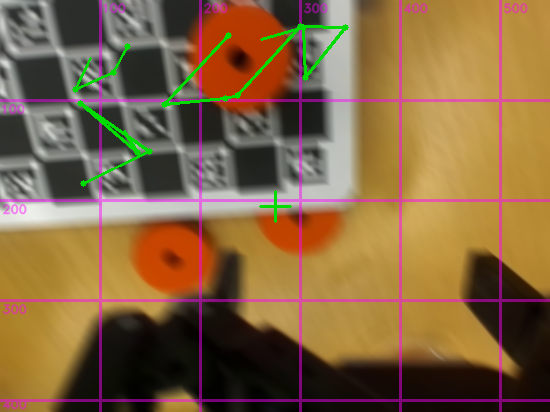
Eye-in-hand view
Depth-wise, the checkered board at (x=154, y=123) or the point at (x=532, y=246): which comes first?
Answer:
checkered board at (x=154, y=123)
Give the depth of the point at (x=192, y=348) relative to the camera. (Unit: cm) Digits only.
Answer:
11.1
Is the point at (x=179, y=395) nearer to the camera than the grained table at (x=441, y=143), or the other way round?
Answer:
grained table at (x=441, y=143)
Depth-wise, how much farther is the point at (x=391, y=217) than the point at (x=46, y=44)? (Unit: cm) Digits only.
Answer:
4.1
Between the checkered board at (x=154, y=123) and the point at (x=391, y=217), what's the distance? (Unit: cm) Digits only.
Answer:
11.6
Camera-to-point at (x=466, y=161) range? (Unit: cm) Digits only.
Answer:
19.4
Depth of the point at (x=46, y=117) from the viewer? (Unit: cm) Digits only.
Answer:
17.0
